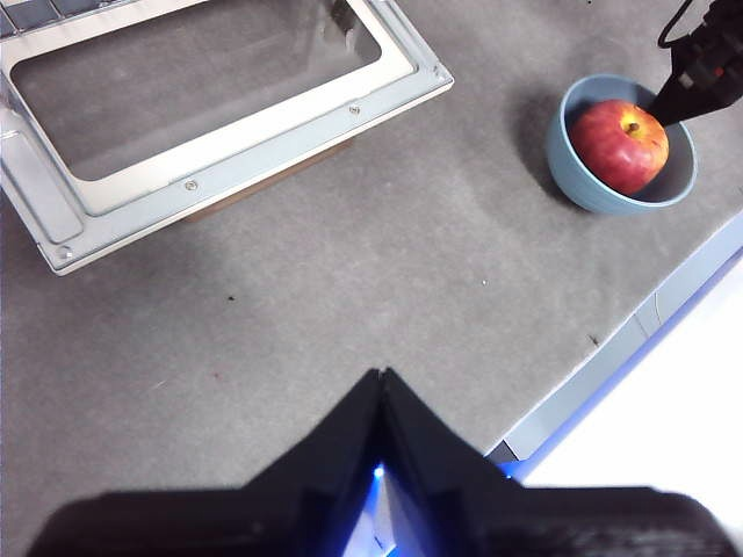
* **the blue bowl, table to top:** 5.8 centimetres.
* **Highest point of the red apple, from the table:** 6.4 centimetres.
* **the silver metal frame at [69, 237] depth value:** 28.4 centimetres.
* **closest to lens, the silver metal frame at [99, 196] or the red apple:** The silver metal frame.
